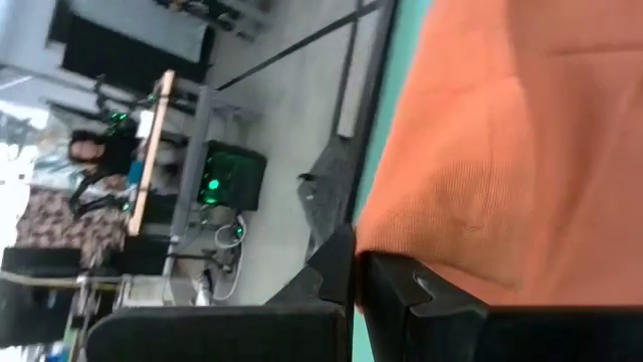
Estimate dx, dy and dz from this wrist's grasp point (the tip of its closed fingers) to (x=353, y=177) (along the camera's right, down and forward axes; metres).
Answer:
(0.026, -0.026, 0.302)

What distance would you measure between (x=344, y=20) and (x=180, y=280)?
2625 mm

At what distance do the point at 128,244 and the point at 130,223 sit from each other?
1.178ft

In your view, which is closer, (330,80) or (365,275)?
(365,275)

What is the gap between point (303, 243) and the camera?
2.02 m

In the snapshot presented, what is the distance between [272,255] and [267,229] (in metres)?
0.21

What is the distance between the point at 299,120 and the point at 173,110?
1128 millimetres

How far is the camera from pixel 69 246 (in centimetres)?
224.1

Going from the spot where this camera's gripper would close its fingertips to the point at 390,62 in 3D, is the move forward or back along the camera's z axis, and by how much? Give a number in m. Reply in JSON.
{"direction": "forward", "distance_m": 0.295}

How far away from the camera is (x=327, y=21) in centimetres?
218.1

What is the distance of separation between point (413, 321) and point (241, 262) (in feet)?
9.20

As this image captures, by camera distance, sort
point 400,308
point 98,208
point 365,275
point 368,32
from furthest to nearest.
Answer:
point 98,208, point 368,32, point 365,275, point 400,308

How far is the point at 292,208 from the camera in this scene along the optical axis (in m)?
2.18

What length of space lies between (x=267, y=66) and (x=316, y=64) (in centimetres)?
88.5

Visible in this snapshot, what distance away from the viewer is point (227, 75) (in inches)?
153.61

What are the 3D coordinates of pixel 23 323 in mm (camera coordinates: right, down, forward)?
(-1953, 910, 2096)

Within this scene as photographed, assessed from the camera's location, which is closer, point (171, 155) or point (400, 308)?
point (400, 308)

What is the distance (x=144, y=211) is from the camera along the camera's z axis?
2371mm

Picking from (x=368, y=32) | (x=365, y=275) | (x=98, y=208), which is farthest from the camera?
(x=98, y=208)

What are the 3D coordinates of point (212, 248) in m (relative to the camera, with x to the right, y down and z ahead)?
(-1.006, 0.592, 2.920)

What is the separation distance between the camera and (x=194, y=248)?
2899mm

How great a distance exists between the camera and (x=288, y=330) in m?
0.04

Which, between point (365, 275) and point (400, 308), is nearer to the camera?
point (400, 308)

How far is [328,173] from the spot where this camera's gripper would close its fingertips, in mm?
834

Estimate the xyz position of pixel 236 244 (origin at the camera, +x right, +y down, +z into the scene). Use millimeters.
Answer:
(-733, 516, 2716)

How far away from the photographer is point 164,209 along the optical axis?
2485 millimetres

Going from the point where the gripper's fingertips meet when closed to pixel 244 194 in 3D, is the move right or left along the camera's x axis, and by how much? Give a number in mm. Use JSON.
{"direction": "left", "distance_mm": 636}
